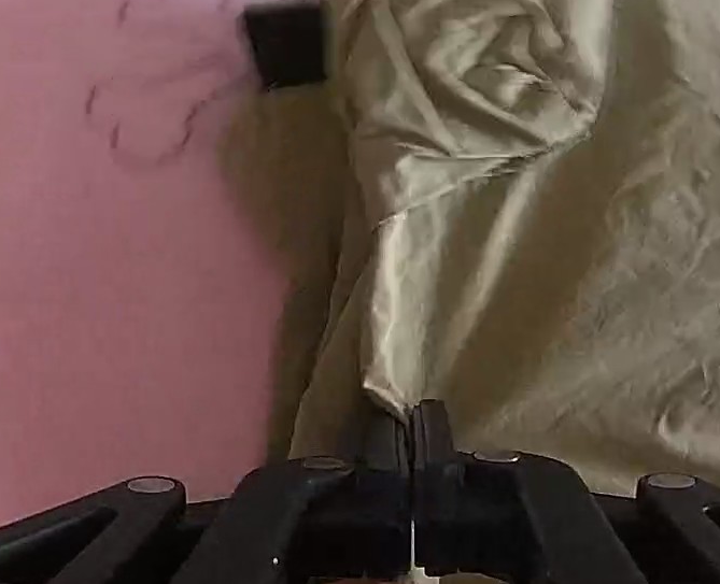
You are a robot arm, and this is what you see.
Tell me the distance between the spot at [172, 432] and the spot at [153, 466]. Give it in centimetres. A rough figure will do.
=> About 1 cm
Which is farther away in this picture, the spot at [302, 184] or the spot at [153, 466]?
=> The spot at [302, 184]
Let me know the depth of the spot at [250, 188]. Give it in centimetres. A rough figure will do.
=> About 24 cm
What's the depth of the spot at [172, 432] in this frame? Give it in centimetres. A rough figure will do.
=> About 20 cm
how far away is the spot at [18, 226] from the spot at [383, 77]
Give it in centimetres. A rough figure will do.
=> About 12 cm
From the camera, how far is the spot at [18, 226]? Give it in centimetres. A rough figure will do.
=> About 22 cm
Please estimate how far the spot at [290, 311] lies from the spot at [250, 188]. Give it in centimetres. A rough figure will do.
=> About 4 cm
